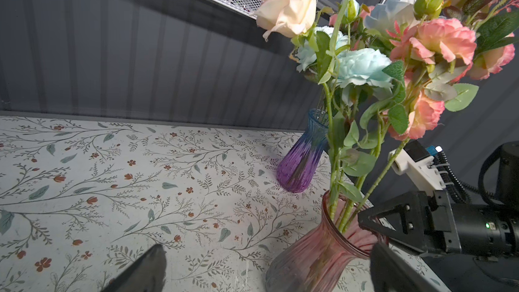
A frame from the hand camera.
Input: In the gripper's camera frame: up or down to point at the flowers at pixel (365, 69)?
Output: Up, in its own frame.
Input: Does the TCP fall short of the flowers at pixel (365, 69) after 33cm along its heading? Reply YES or NO.
Output: NO
Input: Which direction and how far sideways to align the fingertips with the flowers at pixel (365, 69) in centimetres?
Output: Probably 10.9cm to the right.
